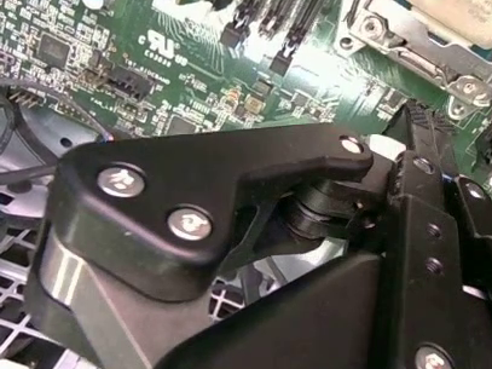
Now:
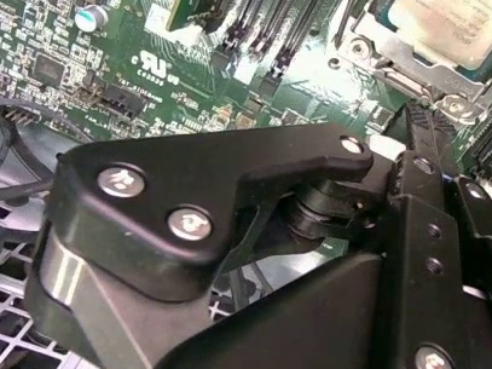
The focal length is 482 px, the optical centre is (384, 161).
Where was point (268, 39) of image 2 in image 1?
[279, 17]
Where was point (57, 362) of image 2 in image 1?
[62, 350]
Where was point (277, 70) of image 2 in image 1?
[288, 49]
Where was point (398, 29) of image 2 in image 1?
[412, 7]
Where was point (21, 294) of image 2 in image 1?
[24, 281]
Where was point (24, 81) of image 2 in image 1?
[29, 62]
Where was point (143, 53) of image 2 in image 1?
[150, 33]
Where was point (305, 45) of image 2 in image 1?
[316, 24]
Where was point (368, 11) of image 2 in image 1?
out of view
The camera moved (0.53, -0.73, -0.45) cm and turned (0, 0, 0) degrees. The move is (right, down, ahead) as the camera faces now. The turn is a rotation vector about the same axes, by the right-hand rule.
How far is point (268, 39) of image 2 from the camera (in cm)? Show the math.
In image 1: (279, 17)
Lens distortion: small
Without the rotation = (279, 17) rotated by (0, 0, 0) degrees = (279, 17)
Shift in y = 17 - 39 = -22 px
Pixels from centre = 17 - 161 = -144 px
Depth = (focal length * move down - pixels from centre * move ahead) / shift = (482 * (-0.73) - (-144) * (-0.45)) / (-22) = (-351.86 - 64.8) / (-22) = -416.66 / (-22) = 18.9 cm
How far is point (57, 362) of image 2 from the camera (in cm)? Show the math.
In image 1: (62, 350)
Lens distortion: too large to triangulate
Depth ≈ 20.5 cm
